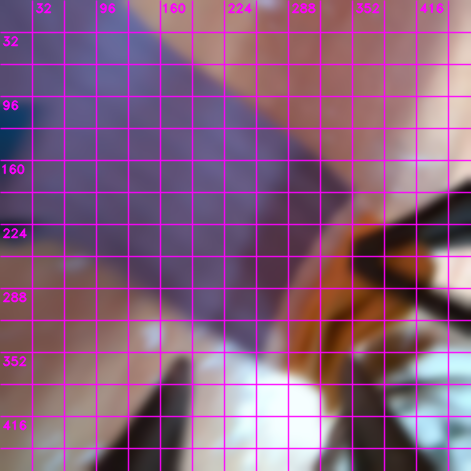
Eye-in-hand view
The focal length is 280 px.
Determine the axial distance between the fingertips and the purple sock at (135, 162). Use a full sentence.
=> The purple sock at (135, 162) lies ahead of the gripper tips, along the gripper axis, by 5.7 centimeters.
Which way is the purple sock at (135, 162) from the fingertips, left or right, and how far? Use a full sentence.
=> The off-center distance of the purple sock at (135, 162) from the gripper centerline is 5.3 centimeters to the left.
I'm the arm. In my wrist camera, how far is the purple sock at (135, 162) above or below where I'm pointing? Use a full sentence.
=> In the gripper's own frame, the purple sock at (135, 162)'s up/down displacement from the approach line is 5.0 centimeters up.
